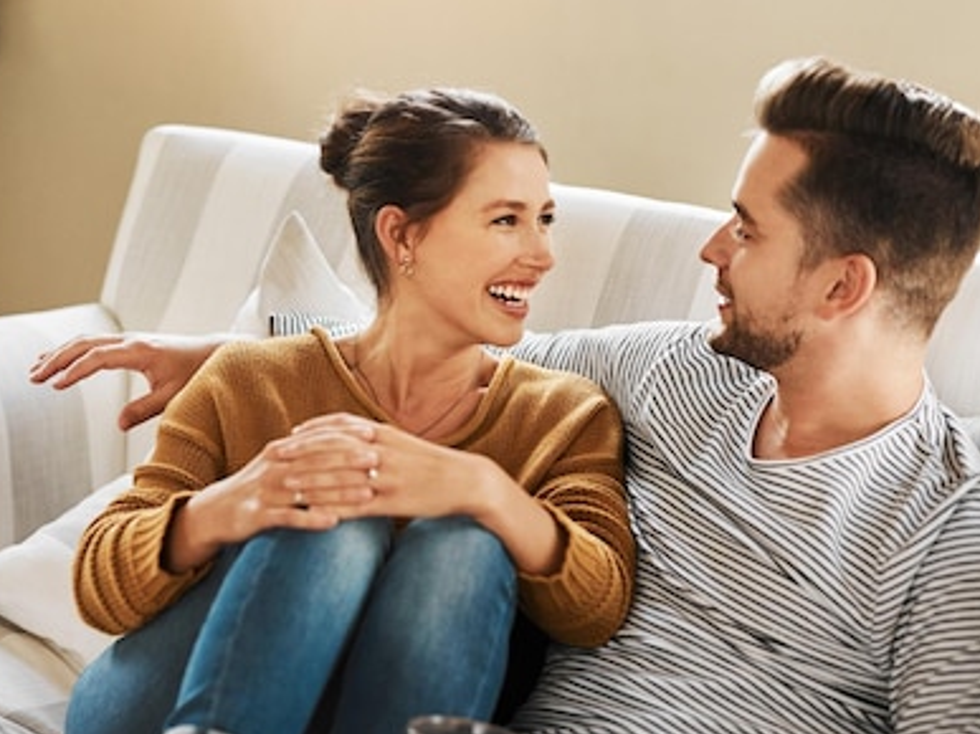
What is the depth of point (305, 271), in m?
2.260
